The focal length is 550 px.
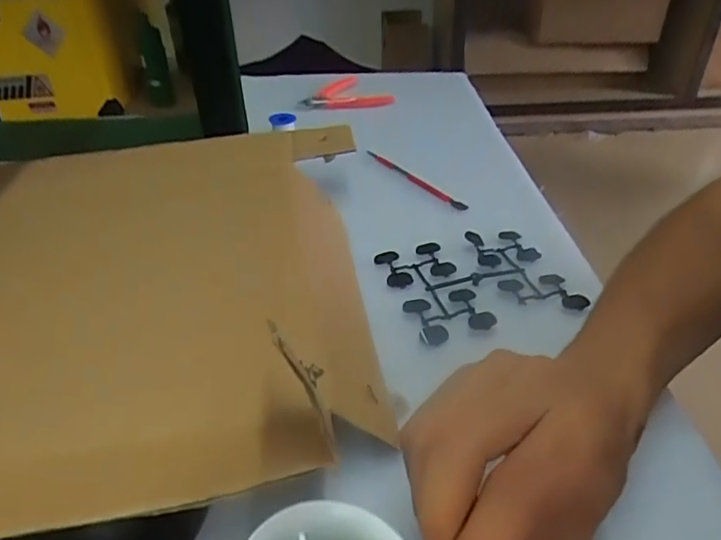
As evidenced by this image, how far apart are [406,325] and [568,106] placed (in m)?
2.17

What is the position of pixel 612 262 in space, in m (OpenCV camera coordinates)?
(1.049, -0.029, 2.297)

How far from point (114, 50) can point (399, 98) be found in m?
1.44

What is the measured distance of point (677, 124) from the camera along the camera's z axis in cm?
227.3

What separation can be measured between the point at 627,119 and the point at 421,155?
1.74 meters

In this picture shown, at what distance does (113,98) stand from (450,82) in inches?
66.57

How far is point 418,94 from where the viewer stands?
74.5cm

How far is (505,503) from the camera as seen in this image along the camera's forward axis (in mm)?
164

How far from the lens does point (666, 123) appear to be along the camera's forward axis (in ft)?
7.42

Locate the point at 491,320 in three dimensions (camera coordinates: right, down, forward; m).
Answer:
(0.087, 0.033, 0.364)

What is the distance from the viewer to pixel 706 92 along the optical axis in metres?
2.23

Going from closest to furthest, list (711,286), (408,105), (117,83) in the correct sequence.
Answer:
1. (711,286)
2. (408,105)
3. (117,83)

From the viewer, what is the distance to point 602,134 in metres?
2.27

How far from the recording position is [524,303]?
383 mm

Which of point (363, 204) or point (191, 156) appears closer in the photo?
point (191, 156)

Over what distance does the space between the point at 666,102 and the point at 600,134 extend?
286 millimetres

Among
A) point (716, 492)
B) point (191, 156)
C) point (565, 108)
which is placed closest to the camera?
point (716, 492)

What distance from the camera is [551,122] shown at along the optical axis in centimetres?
223.4

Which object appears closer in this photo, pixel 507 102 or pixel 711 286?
pixel 711 286

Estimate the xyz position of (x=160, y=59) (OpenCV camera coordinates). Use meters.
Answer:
(-0.704, -0.742, 1.944)

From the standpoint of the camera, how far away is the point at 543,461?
0.554 feet

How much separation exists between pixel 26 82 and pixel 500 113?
1.77 m

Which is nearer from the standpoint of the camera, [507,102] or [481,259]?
[481,259]
